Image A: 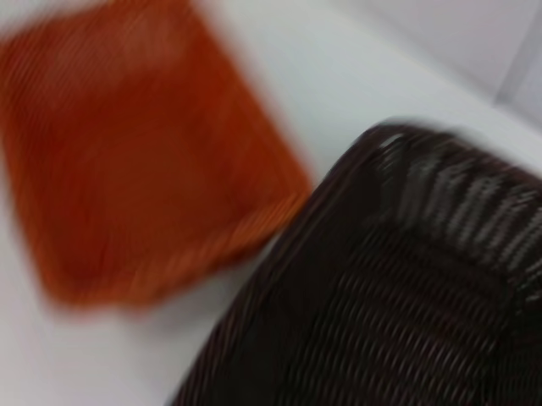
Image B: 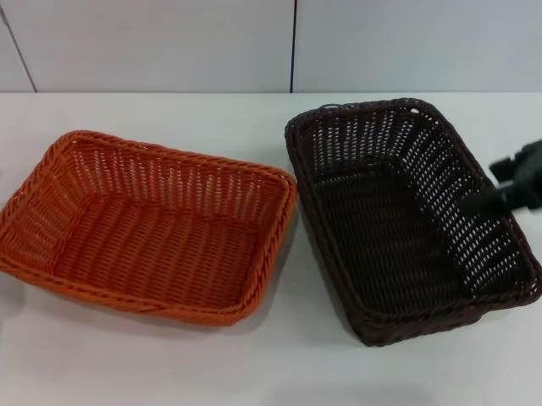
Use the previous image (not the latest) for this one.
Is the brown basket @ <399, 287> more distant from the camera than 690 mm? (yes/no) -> No
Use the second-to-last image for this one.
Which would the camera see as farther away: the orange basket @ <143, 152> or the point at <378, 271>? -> orange basket @ <143, 152>
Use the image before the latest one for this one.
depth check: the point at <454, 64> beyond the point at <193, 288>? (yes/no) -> Yes
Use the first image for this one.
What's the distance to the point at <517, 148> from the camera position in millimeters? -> 499
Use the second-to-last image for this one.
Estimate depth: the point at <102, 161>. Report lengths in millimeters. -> 491
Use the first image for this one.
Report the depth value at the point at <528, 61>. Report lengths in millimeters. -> 473
